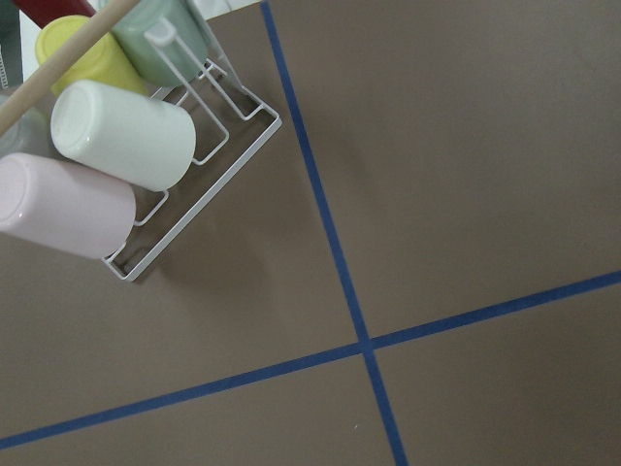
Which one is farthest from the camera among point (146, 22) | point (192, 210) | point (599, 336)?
point (192, 210)

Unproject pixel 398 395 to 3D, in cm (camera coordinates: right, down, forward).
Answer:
(7.3, 13.5, 38.0)

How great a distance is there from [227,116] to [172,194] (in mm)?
100

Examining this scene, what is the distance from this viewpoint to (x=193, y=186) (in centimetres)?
46.0

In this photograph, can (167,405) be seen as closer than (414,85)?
Yes

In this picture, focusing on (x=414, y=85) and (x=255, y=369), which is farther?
(x=414, y=85)

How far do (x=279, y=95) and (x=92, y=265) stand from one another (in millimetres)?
260

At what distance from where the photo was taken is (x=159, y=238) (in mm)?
453

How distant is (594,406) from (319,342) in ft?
0.73

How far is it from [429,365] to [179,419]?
8.96 inches

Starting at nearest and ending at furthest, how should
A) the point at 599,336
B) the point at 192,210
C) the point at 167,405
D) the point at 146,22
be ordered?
the point at 146,22 → the point at 599,336 → the point at 167,405 → the point at 192,210

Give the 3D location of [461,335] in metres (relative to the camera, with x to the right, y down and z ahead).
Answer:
(0.127, 0.085, 0.382)

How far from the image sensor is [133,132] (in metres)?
0.33

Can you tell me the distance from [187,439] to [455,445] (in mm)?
230

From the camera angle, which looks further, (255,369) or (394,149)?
(394,149)

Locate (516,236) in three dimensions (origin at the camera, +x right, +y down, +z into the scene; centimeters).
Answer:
(18.0, 0.1, 39.5)

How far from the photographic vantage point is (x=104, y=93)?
0.32 m

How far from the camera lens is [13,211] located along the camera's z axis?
0.979 ft

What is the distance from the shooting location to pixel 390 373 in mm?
385

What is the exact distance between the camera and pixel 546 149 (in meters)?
0.41

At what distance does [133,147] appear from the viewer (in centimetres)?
33.0

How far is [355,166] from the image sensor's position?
17.20 inches

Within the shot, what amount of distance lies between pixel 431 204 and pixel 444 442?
202 millimetres
